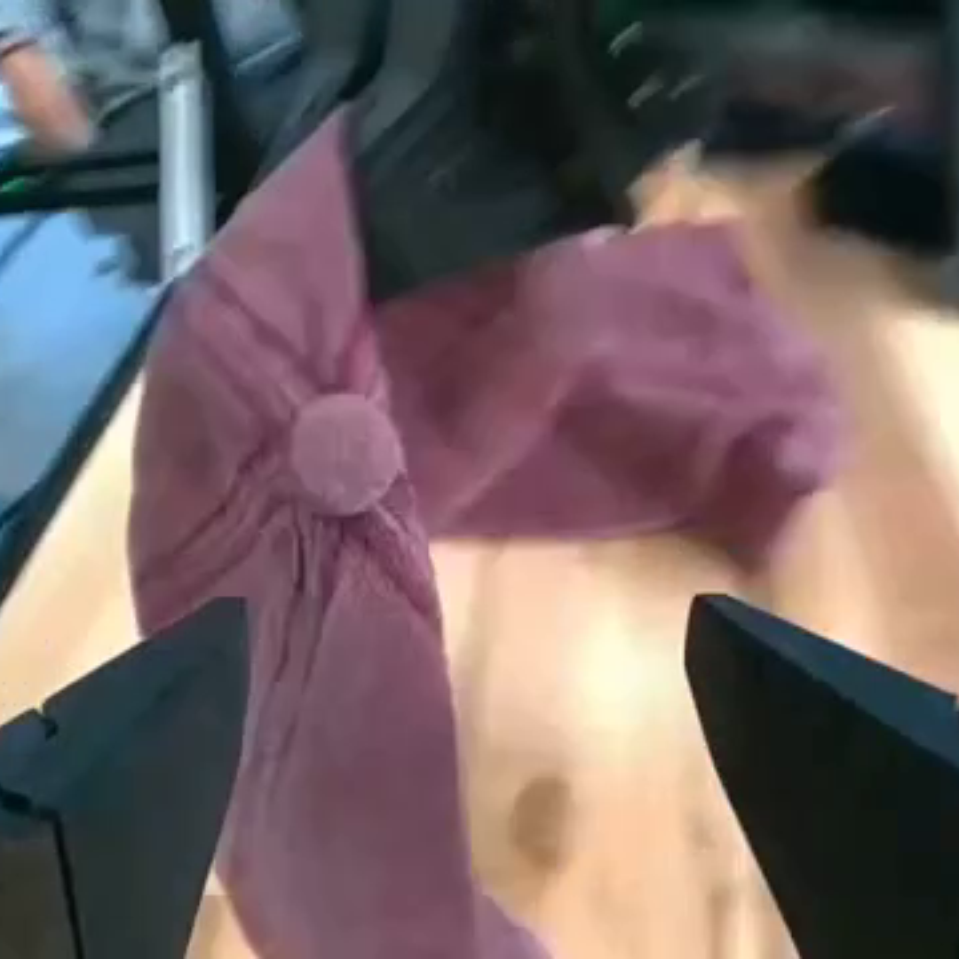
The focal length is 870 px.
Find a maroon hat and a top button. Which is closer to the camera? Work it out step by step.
Maroon hat: pixel (526, 403), depth ≈ 35.9 cm
Top button: pixel (347, 451), depth ≈ 14.2 cm
Depths: 14.2 < 35.9
Closer: top button
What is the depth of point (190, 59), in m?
0.56
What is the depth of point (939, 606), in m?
0.31
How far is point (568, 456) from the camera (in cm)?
35.3
